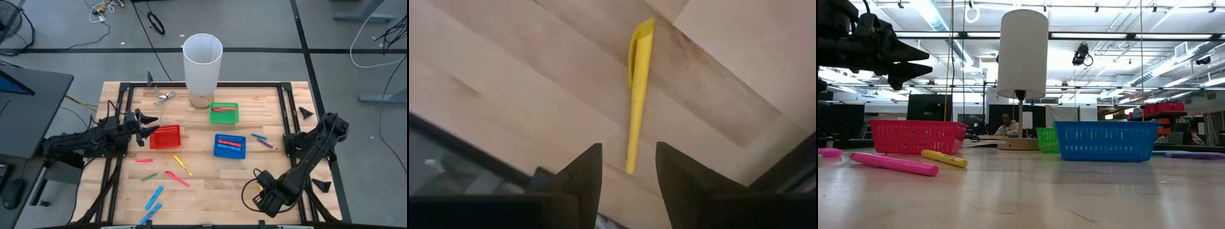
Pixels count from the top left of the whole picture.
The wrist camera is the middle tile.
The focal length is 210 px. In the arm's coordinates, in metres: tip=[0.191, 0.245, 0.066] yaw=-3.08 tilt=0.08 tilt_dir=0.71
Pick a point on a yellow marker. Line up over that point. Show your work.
Yellow marker: pixel (638, 89)
Going straight down, the gripper lands at: (628, 100)
Error right in the image ~ 0.009 m
Error up in the image ~ 0.012 m
Image right, in the arm's axes = (cos(yaw), sin(yaw)) = (cos(-3.08), sin(-3.08)) = (-0.998, -0.062)
Image up, in the arm's axes = (-sin(yaw), cos(yaw)) = (0.062, -0.998)
Move = error right * image right + error up * image up = 0.009 * (-0.998, -0.062) + 0.012 * (0.062, -0.998) = (-0.008, -0.013) m
Goal = tip + move = (0.191, 0.245) + (-0.008, -0.013) = (0.183, 0.232) m
Distance to move = sqrt((-0.008)**2 + (-0.013)**2) = 0.015 m
Already lined up (within 0.02 m)? 0.015 < 0.02, so yes
